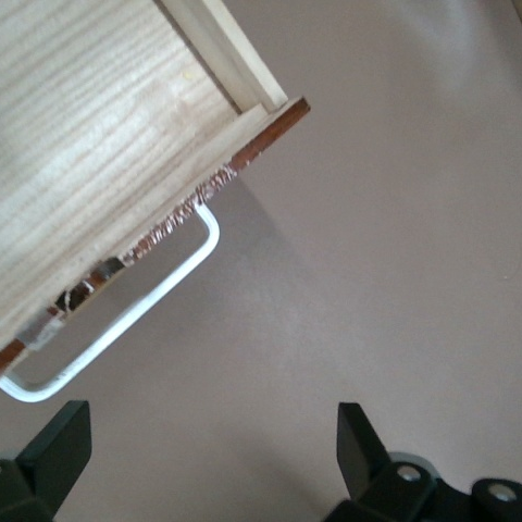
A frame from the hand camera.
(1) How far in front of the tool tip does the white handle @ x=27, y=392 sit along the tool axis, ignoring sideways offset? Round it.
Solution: 0.09 m or so.
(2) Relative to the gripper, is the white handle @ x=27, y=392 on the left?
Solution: yes
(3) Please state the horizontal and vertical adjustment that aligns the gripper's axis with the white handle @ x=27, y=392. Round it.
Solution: You'd move 0.12 m to the left and 0.02 m down.
